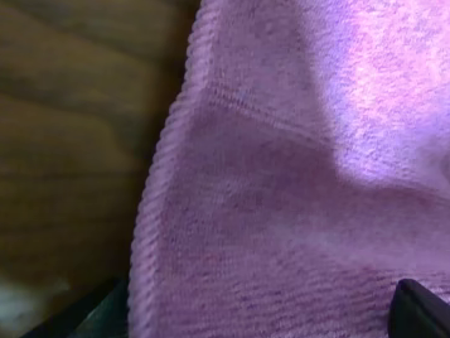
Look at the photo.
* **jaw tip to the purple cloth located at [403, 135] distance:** 3in
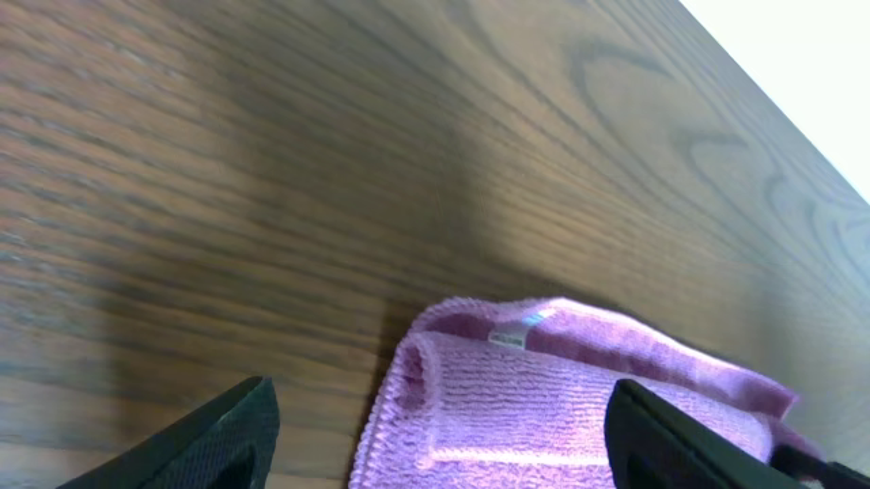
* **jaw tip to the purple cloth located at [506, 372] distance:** 2in
